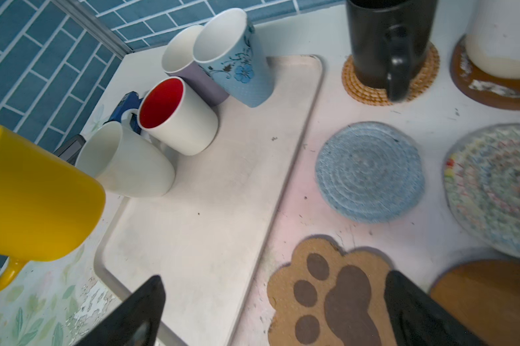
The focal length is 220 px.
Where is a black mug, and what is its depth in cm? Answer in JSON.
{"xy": [392, 24], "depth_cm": 19.5}
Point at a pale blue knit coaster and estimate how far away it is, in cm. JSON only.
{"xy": [368, 172], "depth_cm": 23.5}
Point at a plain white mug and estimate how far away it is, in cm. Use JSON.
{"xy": [128, 161], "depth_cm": 27.7}
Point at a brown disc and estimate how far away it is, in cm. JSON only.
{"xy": [506, 90], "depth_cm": 20.9}
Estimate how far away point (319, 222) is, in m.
0.24
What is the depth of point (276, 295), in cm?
22.4
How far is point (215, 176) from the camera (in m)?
0.32
